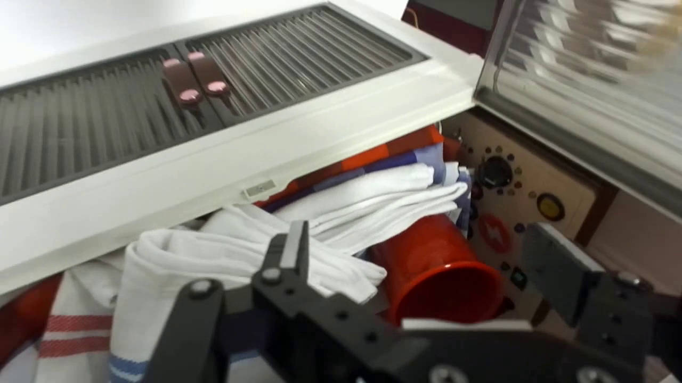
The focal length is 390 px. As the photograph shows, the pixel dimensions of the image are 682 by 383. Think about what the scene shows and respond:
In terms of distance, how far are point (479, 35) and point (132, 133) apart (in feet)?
3.297

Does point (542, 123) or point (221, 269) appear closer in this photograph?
point (221, 269)

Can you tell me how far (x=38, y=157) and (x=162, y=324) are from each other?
174 millimetres

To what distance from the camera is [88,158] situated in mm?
291

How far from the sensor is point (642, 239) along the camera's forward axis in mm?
273

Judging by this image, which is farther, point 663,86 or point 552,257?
point 663,86

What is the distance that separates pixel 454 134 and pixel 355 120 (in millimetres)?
116

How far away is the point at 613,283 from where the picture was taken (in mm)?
118

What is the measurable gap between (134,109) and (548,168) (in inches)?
13.47

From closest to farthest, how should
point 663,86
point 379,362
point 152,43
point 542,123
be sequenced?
1. point 379,362
2. point 663,86
3. point 542,123
4. point 152,43

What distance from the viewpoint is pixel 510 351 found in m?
0.091

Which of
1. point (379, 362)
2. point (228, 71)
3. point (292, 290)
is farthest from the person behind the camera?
point (228, 71)

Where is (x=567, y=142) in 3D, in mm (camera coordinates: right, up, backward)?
(158, 35, -275)

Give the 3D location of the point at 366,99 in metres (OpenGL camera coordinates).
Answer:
(0.020, 0.074, -0.314)

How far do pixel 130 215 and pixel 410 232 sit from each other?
0.192m

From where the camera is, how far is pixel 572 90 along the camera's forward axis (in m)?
0.265

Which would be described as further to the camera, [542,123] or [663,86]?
[542,123]

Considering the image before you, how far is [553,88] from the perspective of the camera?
27.6cm

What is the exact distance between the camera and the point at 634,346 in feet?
0.282

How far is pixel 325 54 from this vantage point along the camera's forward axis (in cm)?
38.3

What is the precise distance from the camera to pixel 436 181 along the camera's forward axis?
1.031 ft

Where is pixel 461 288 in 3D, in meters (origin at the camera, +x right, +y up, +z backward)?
(0.098, -0.079, -0.320)

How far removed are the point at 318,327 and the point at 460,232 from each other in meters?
0.243
